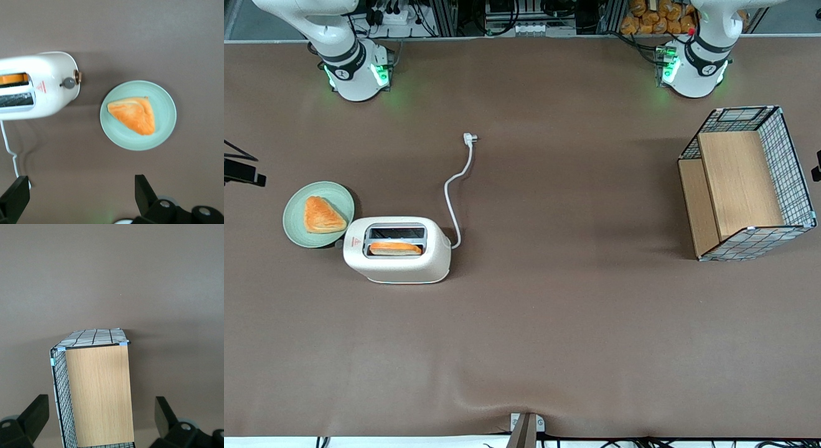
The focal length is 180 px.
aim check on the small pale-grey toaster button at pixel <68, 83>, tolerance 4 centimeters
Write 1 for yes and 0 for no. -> 0
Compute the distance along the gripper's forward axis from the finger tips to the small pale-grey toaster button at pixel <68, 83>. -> about 21.8 centimeters
